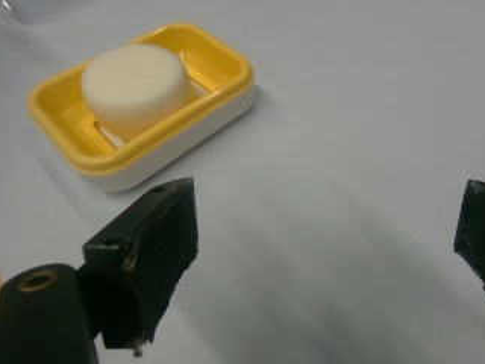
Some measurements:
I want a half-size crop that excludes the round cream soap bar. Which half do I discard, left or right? left
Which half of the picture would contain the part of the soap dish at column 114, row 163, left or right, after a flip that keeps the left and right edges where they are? left
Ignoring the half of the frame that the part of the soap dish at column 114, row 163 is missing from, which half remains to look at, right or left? left
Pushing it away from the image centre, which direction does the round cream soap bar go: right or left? left
